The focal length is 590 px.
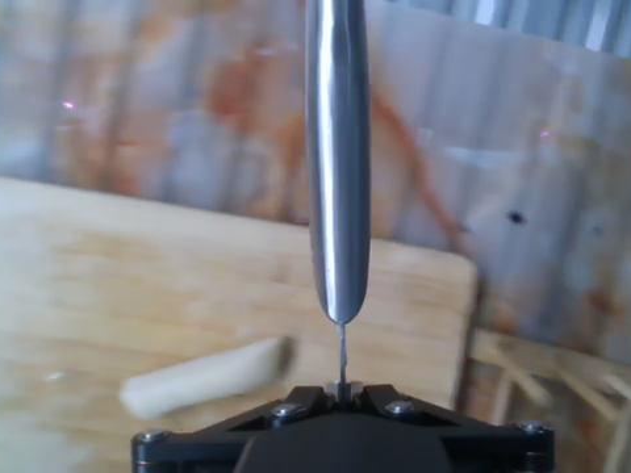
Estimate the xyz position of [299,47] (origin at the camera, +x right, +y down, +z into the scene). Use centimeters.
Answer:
(-1.1, -12.6, 39.8)

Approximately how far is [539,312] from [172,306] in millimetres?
258

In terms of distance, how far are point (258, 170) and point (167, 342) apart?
0.427 ft

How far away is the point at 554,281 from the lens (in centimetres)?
42.1

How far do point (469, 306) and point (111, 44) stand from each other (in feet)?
0.971

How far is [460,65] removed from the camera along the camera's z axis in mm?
402

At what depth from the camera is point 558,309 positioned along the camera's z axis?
424mm

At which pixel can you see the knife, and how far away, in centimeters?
(334, 157), 14.8 centimeters

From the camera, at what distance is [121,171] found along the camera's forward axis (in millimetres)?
407

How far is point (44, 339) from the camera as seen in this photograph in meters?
0.403

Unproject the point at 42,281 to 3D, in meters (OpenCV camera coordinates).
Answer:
(-0.175, 0.029, 0.398)

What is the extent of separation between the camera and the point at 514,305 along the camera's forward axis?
42.3cm

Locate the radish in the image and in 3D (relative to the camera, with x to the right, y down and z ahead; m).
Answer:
[205, 375], at (-0.071, 0.090, 0.394)

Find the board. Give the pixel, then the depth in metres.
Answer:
(87,289), 0.399 metres

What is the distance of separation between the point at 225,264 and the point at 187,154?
0.259ft

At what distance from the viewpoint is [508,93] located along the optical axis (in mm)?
404

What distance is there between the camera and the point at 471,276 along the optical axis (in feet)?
1.318
